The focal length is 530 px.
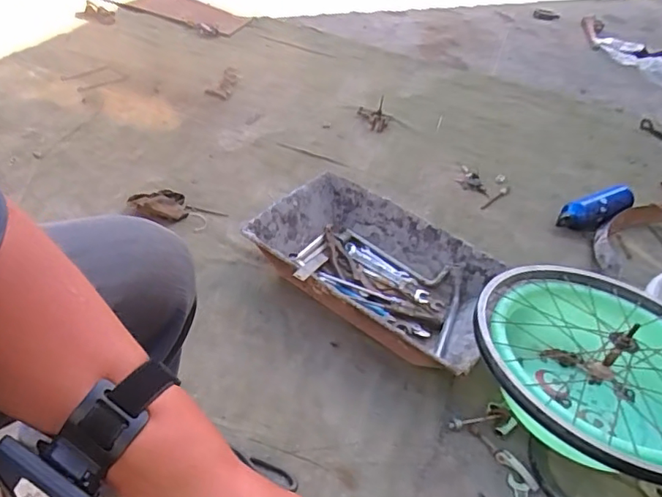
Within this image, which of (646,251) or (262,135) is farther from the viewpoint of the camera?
(262,135)

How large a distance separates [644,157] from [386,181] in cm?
73.8

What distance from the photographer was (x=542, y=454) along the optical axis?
915 millimetres

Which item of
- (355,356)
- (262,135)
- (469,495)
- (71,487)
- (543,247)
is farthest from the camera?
(262,135)

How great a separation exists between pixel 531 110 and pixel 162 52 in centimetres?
121.8

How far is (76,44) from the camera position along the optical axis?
1.769m

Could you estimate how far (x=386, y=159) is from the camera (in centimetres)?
146.9

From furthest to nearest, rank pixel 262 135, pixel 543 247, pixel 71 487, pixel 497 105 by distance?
1. pixel 497 105
2. pixel 262 135
3. pixel 543 247
4. pixel 71 487

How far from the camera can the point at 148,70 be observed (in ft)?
5.506

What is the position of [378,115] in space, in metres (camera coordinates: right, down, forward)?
(0.130, -0.392, 1.613)

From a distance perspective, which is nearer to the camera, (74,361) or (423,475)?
(74,361)

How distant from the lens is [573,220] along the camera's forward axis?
1.351 m

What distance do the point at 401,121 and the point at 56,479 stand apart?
58.97 inches

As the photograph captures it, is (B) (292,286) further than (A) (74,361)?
Yes

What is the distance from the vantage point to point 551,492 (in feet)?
2.864

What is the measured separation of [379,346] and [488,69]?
1383mm

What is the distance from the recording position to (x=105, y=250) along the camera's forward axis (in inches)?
16.46

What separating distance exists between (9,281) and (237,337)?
0.718 meters

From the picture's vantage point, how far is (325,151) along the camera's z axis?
58.33 inches

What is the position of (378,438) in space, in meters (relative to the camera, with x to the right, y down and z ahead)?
(0.071, 0.305, 0.875)

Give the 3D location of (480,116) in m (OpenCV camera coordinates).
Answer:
(0.437, -0.399, 1.701)

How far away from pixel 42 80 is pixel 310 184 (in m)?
0.953

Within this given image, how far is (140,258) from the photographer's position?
0.429 m
